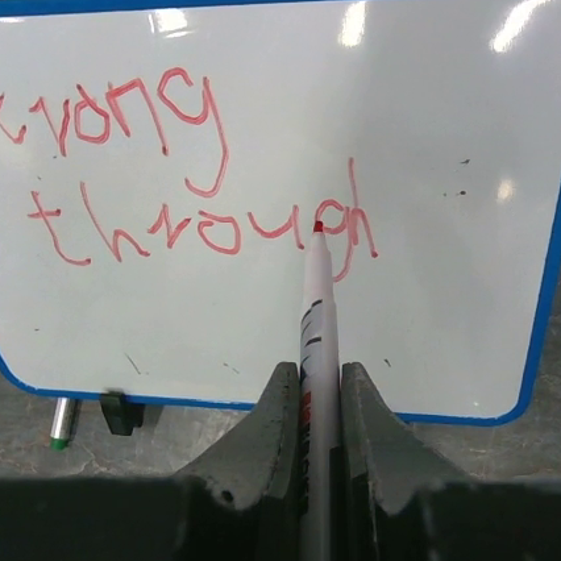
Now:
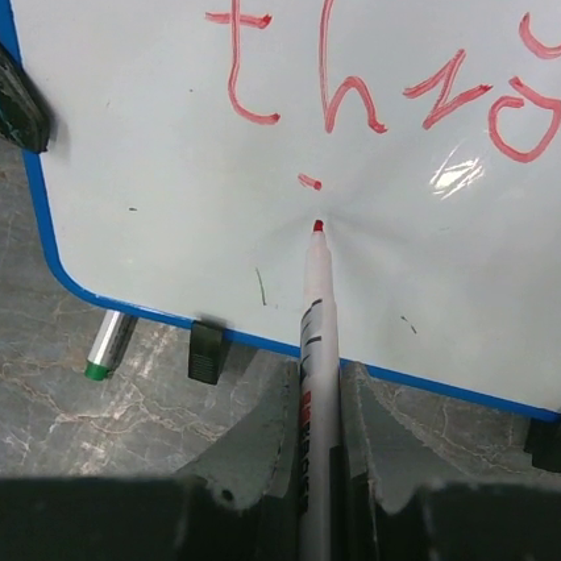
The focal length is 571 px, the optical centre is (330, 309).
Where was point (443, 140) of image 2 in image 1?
[183, 252]
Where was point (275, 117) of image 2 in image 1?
[88, 260]
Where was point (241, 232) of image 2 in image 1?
[104, 331]
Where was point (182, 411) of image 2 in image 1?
[121, 461]
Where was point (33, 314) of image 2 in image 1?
[14, 411]
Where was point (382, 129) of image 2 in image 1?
[147, 254]
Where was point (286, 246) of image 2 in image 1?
[134, 333]
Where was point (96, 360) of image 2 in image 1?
[56, 435]
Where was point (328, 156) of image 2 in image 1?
[127, 275]
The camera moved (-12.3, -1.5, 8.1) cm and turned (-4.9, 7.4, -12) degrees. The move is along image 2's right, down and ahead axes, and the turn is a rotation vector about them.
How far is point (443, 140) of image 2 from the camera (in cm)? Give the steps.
In image 1: (183, 252)
Lens distortion: small
Without the rotation = (183, 252) rotated by (4.9, -7.4, 12) degrees = (120, 160)
Disparity in x = 120 - 443 = -323 px
Pixels from centre = 120 - 330 = -210 px
Depth = (focal length * move right - pixels from centre * move ahead) / disparity = (571 * (-12.3) - (-210) * 8.1) / (-323) = (-7023.3 - (-1701)) / (-323) = -5322.3 / (-323) = 16.5 cm
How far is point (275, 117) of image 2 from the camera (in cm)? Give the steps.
In image 1: (88, 260)
Lens distortion: small
Without the rotation = (88, 260) rotated by (4.9, -7.4, 12) degrees = (14, 144)
Disparity in x = 14 - 275 = -261 px
Pixels from centre = 14 - 330 = -316 px
Depth = (focal length * move right - pixels from centre * move ahead) / disparity = (571 * (-12.3) - (-316) * 8.1) / (-261) = (-7023.3 - (-2559.6)) / (-261) = -4463.7 / (-261) = 17.1 cm
